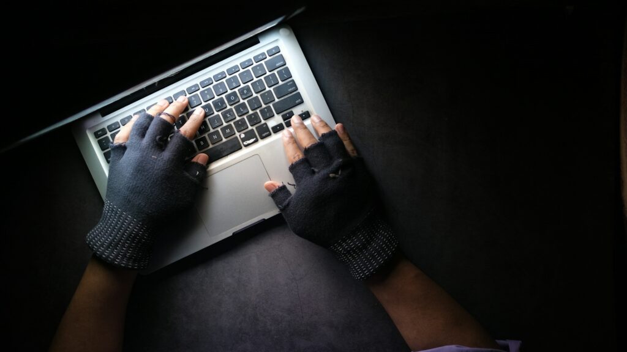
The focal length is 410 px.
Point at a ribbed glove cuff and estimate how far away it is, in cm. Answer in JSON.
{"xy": [121, 239], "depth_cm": 52.3}
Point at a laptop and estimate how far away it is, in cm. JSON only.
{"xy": [226, 133], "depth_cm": 53.3}
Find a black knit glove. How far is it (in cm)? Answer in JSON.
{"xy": [144, 192], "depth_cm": 52.1}
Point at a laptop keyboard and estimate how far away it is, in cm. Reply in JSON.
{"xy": [232, 106], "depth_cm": 53.3}
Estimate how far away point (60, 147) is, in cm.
56.1
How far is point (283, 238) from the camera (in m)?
0.59
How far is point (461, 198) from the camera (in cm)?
57.4
